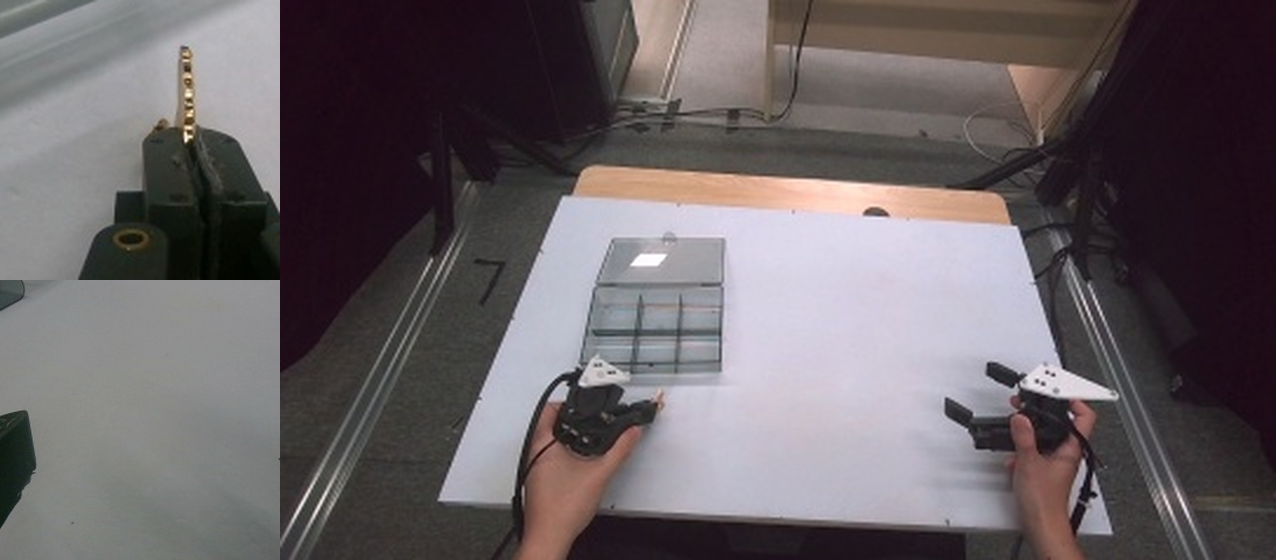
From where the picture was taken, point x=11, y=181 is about 112 mm away.
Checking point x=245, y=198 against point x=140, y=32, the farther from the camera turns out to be point x=140, y=32.
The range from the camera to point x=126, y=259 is 68 mm.
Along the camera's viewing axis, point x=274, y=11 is 149 mm out.
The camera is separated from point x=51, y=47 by 128 mm.
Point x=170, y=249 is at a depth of 79 mm.
